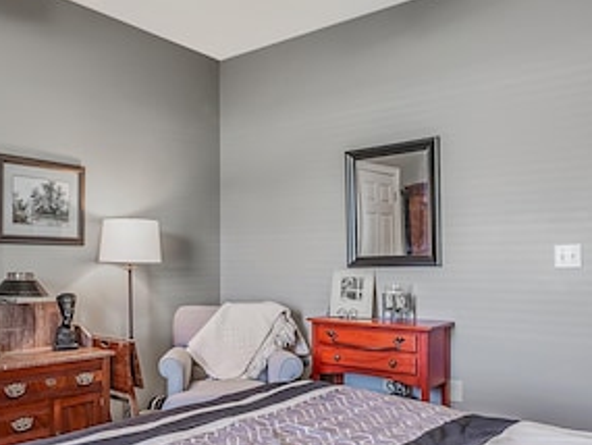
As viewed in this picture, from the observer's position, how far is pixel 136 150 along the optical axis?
155 inches

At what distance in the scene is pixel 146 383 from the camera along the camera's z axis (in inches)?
154

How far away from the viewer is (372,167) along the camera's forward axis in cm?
395

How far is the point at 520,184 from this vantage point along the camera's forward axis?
11.4 feet

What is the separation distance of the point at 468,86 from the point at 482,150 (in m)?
0.37

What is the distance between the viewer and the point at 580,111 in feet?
11.0

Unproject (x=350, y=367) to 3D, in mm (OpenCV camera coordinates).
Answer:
(292, 834, 3514)

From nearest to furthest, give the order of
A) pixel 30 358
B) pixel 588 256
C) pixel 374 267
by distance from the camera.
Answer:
pixel 30 358 → pixel 588 256 → pixel 374 267

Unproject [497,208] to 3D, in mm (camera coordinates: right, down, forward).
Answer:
(1056, -52, 3532)

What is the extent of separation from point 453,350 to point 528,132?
1229 millimetres

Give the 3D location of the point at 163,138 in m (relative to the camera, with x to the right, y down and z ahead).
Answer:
(-0.92, -0.56, 4.15)

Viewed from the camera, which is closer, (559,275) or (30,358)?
(30,358)

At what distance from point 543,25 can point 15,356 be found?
315cm

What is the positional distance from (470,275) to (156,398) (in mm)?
2075

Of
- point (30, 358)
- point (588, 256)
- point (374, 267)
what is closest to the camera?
point (30, 358)

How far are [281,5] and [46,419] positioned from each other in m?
2.69

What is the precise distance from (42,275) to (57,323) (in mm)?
281

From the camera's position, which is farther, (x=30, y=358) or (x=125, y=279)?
(x=125, y=279)

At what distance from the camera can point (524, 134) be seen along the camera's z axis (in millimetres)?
3485

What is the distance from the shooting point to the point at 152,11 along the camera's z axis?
3776 mm

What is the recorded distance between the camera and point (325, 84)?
4196mm

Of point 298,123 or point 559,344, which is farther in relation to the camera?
point 298,123

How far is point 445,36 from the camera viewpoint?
3752 mm
